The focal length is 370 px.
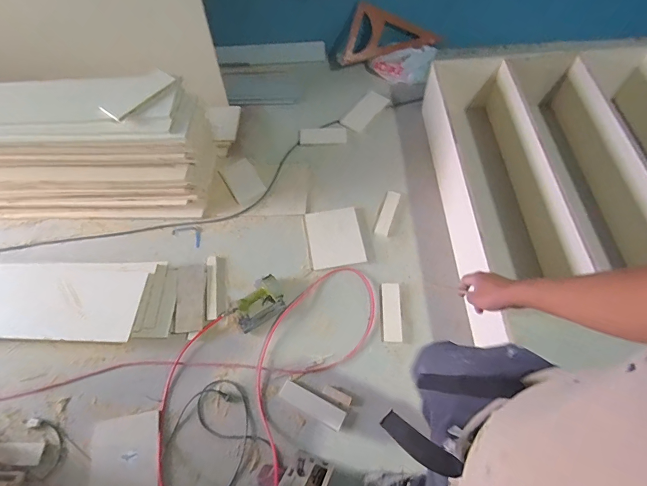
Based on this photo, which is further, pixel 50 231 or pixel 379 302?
pixel 50 231

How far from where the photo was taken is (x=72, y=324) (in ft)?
5.072

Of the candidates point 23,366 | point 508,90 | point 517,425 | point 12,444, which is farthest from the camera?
point 508,90

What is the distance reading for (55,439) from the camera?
137.7 centimetres

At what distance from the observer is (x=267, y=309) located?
1570mm

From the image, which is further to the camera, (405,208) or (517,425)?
(405,208)

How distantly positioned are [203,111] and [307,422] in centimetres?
142.3

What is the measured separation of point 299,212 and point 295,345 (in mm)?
659

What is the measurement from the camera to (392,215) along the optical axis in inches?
71.16

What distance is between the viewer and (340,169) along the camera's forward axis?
2006 millimetres

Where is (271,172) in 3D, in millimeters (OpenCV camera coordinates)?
(-287, -390, 2042)

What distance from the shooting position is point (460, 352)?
0.729 metres

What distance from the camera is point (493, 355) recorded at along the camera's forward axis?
64.2 centimetres

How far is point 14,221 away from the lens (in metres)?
1.870

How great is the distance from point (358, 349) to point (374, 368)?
0.093 meters

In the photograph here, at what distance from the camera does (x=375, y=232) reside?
5.798 feet

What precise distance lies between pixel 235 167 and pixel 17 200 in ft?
3.551

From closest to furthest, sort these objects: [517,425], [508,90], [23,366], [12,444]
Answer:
[517,425] → [12,444] → [23,366] → [508,90]

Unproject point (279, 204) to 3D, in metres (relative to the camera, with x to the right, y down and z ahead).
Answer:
(-0.229, -0.197, 1.903)

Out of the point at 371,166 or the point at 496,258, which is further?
the point at 371,166

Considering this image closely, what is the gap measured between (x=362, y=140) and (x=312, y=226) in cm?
61.0

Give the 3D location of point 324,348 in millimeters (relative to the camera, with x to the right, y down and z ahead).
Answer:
(5, 432, 1516)

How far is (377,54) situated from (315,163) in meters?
0.928
